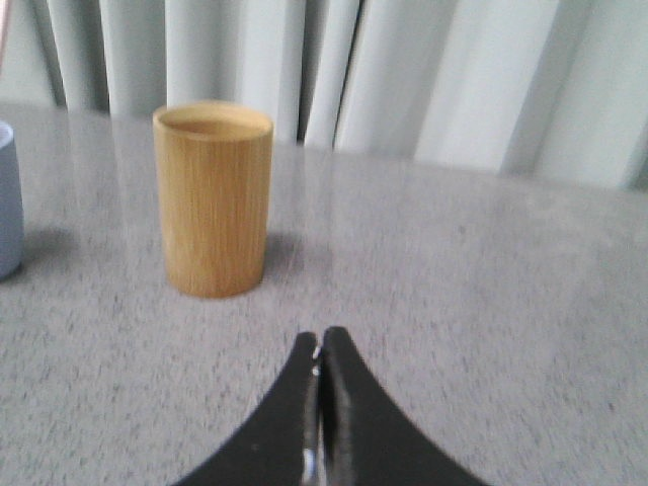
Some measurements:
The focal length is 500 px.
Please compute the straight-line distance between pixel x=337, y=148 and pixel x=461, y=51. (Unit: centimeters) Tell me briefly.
The distance separating pixel x=337, y=148 and pixel x=461, y=51 is roughly 20.5 cm.

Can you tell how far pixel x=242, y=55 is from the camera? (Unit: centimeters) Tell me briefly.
From the lens, pixel x=242, y=55 is about 68.7 cm away.

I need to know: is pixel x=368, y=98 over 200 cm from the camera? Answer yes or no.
no

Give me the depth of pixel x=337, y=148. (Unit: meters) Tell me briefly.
The distance from the camera to pixel x=337, y=148 is 0.708 m.

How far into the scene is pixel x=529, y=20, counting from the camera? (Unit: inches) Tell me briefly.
Along the camera's viewing axis, pixel x=529, y=20 is 23.7 in out.

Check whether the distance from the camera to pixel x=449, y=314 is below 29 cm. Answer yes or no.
no

